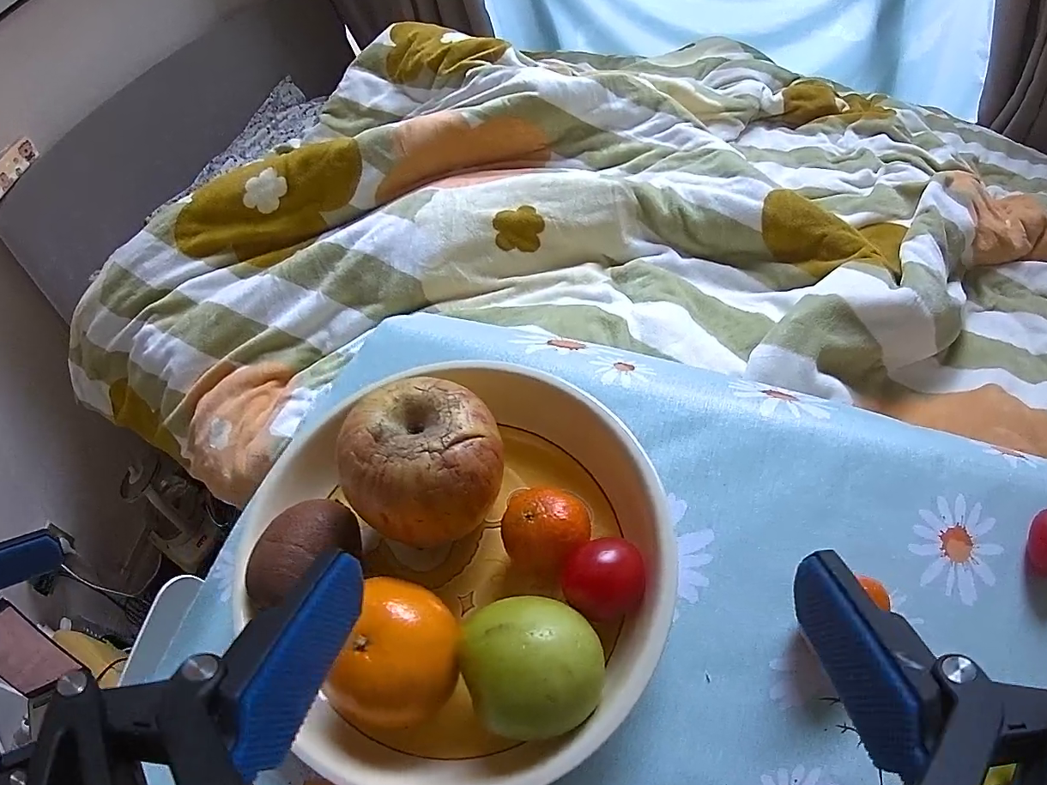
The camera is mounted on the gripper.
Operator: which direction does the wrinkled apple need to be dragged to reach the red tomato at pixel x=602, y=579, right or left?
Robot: right
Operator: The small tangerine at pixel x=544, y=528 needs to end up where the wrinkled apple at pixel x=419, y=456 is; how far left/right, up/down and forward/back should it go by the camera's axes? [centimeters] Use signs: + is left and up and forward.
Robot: [+4.6, +2.8, -1.0]
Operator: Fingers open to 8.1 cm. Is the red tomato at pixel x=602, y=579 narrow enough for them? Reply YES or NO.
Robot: YES
